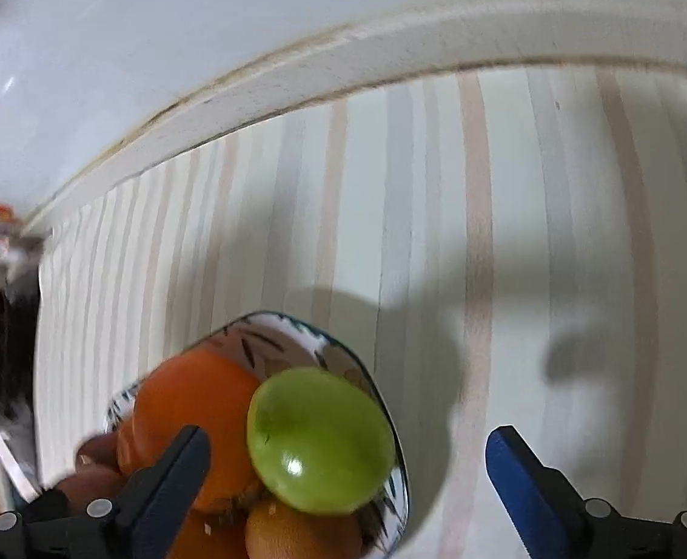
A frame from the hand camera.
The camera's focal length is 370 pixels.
<question>Is the green apple at pixel column 321, row 440 less than 2 in out from the lens? True or false?</question>
<answer>false</answer>
<question>From the camera's point of view, which is nearer: pixel column 559, row 42 or pixel column 33, row 396?</question>
<answer>pixel column 559, row 42</answer>
<question>camera to the plate at pixel column 338, row 355 distance pls</question>
<answer>6.4 in</answer>
